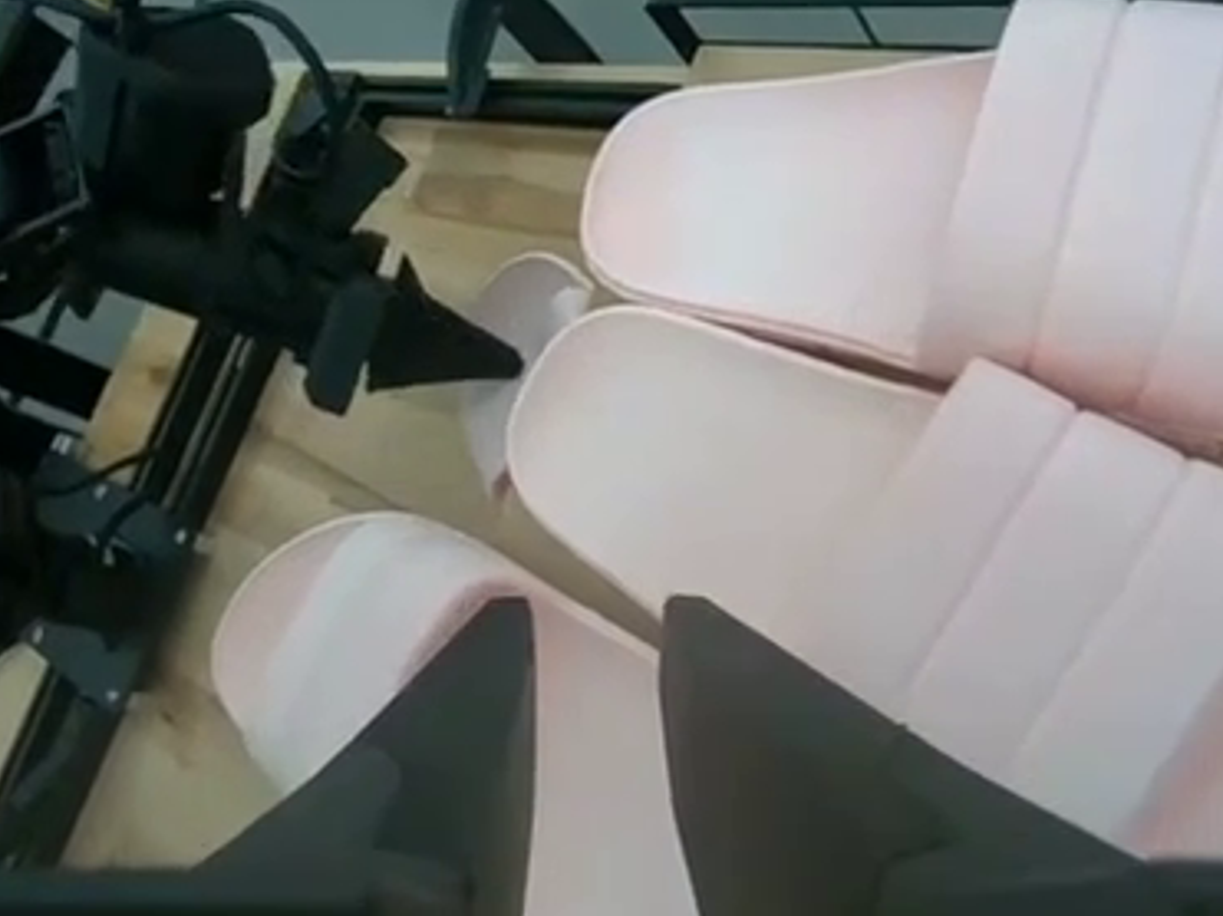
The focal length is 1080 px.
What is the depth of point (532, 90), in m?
0.64
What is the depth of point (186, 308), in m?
0.48
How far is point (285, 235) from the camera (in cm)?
47.7
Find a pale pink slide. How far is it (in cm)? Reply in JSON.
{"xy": [1211, 209], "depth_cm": 21.9}
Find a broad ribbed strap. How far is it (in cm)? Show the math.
Pixel: (1129, 265)
Endpoints: (1099, 405), (1183, 5)
Apparent size = √((1183 − 1099)² + (405 − 5)²) = 409 px
Real size ≈ 9.2 cm
Depth = focal length × real size ÷ apparent size = 1080 × 9.2 ÷ 409 = 24.3 cm
